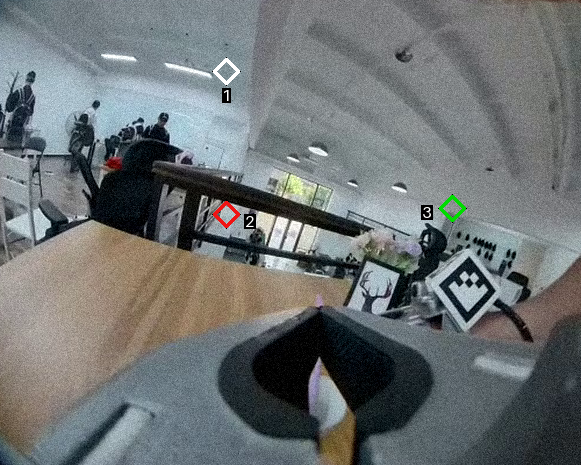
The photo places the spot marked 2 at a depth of 3.78 metres.
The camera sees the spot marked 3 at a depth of 4.35 metres.
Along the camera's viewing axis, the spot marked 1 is 3.49 metres out.
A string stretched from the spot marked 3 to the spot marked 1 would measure 7.96 metres.
